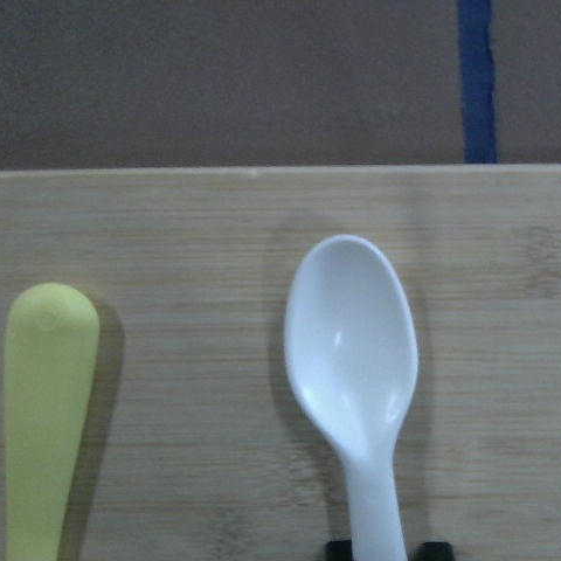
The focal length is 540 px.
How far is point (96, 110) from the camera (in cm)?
14.7
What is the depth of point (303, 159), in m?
0.15
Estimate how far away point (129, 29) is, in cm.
14.5
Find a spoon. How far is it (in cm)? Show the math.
Position in the image: (352, 350)
Opposite edges: (351, 235), (351, 528)
Apparent size = 528 - 235 = 293 px
Real size ≈ 7.3 cm
Distance = focal length * real size / apparent size = 540 * 7.3 / 293 = 13.5 cm
